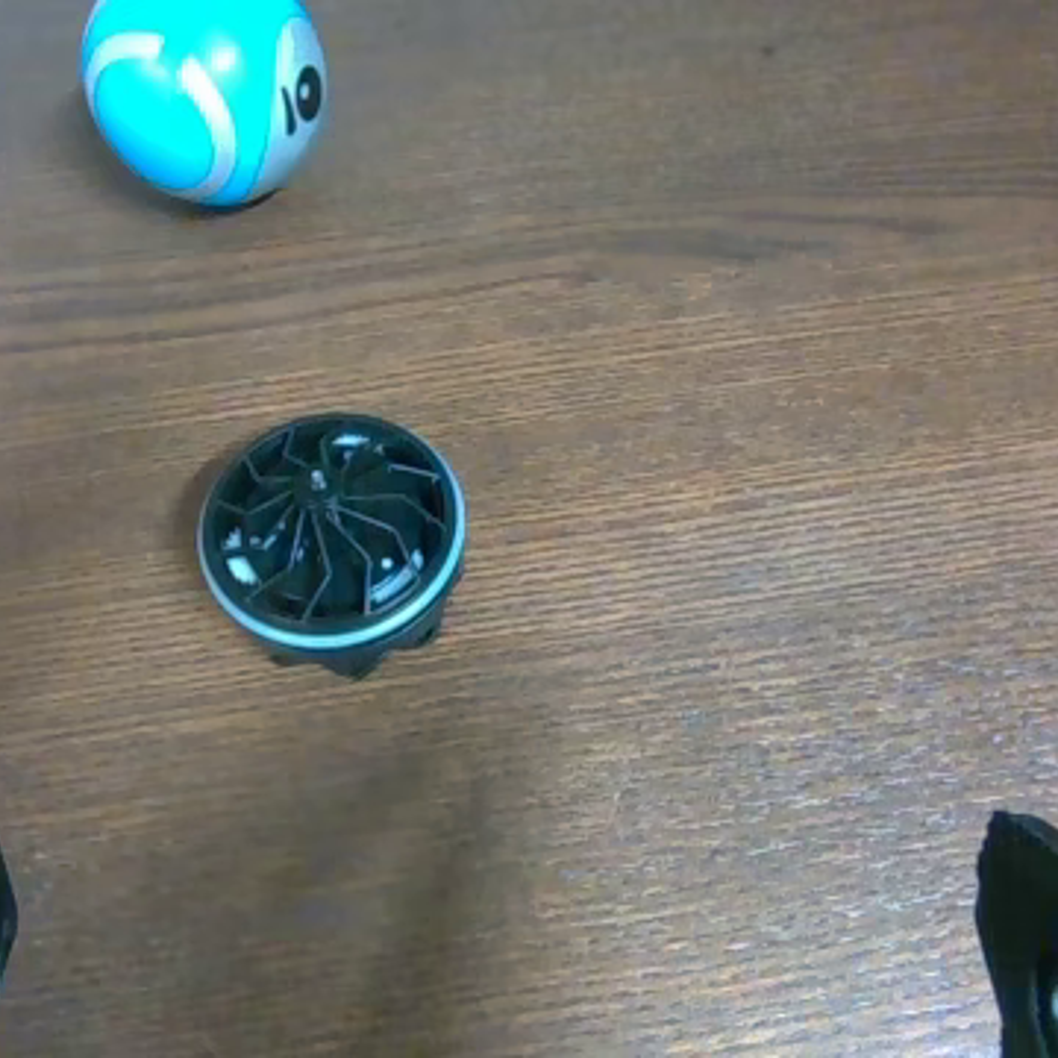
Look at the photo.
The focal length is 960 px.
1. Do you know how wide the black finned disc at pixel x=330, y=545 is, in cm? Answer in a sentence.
My estimate is 5.2 cm.
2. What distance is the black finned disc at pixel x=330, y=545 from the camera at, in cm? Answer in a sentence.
That's 18.4 cm.
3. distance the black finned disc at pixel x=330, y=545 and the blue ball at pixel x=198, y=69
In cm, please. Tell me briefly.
Close to 12.0 cm.
